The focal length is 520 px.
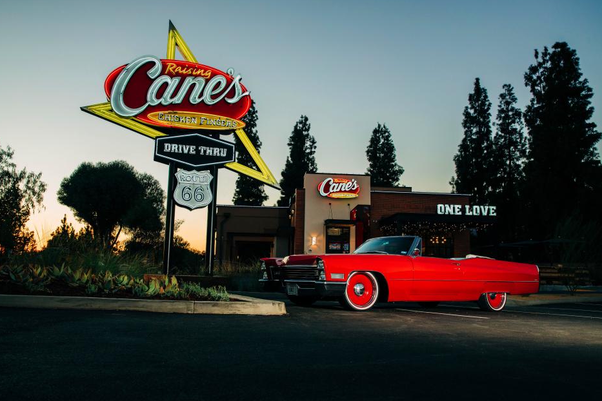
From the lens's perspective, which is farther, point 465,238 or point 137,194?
point 137,194

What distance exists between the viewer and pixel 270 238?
136 ft

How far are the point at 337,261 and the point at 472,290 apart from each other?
10.3 feet

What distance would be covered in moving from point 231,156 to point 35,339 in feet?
45.6

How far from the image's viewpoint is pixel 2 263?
1081 cm

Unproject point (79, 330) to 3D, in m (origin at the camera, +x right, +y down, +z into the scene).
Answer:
(-2.50, 1.46, 5.85)

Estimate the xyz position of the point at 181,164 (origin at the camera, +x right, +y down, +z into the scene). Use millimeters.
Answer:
(-4137, -1241, 17998)

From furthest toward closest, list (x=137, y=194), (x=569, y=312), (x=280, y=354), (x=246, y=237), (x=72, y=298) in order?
1. (x=137, y=194)
2. (x=246, y=237)
3. (x=569, y=312)
4. (x=72, y=298)
5. (x=280, y=354)

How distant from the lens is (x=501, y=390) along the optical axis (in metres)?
3.67

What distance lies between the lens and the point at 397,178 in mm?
60578

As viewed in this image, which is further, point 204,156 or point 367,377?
point 204,156

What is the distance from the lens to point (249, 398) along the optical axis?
10.8ft

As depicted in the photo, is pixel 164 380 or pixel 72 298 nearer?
pixel 164 380

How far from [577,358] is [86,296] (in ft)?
24.0

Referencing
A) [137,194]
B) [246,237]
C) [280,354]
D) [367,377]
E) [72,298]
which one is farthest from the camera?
[137,194]

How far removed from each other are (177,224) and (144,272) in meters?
41.9

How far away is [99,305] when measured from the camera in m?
8.15

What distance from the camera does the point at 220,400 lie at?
3190mm

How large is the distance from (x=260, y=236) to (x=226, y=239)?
2708mm

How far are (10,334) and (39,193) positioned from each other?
45401 millimetres

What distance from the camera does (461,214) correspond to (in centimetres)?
3020

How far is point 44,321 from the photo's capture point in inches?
256

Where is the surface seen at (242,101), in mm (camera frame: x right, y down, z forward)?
(-2198, -3748, 19644)
